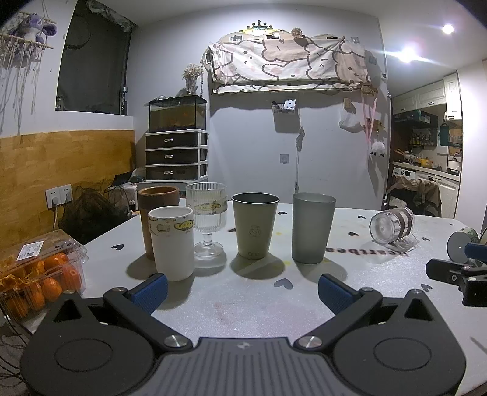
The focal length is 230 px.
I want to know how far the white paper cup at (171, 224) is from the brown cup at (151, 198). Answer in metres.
0.086m
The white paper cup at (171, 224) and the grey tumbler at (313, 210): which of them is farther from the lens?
the grey tumbler
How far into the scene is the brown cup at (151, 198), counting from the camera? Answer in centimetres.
33.6cm
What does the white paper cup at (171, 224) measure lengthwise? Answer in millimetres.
111mm
